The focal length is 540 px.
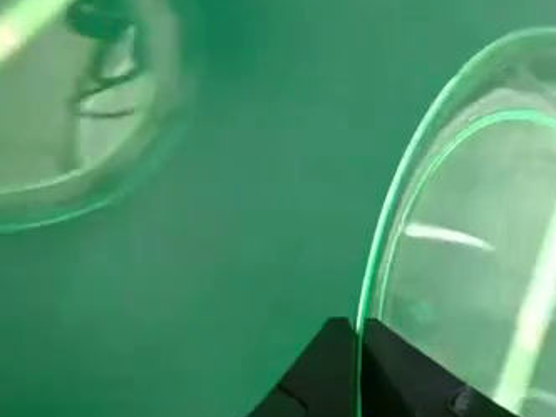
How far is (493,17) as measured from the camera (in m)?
0.322

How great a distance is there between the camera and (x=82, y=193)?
21.7 centimetres

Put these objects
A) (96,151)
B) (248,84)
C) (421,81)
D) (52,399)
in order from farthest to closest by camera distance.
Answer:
(421,81)
(248,84)
(96,151)
(52,399)

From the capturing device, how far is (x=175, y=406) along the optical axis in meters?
0.209

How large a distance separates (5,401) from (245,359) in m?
0.089

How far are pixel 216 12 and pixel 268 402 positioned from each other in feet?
0.734

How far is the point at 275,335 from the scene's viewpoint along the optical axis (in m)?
0.230

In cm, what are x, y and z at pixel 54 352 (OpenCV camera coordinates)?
(-8.2, 5.3, 19.9)

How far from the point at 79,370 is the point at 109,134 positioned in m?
0.094

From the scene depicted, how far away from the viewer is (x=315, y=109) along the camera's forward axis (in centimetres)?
26.5

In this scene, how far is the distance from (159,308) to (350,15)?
0.177 m

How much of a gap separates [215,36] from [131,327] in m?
0.136

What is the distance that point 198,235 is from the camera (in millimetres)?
230

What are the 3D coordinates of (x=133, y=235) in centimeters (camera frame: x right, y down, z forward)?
(-5.8, 1.1, 22.0)

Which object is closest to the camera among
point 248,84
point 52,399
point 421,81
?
point 52,399

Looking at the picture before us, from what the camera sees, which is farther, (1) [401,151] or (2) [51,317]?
(1) [401,151]

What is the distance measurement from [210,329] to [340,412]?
162mm

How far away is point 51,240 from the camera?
209mm

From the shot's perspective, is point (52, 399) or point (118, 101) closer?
point (52, 399)

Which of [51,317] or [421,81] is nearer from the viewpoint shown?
[51,317]

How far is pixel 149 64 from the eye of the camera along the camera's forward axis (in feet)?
0.790

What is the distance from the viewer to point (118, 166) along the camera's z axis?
0.737ft

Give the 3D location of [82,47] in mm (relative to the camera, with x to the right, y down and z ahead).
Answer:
(-81, -66, 232)
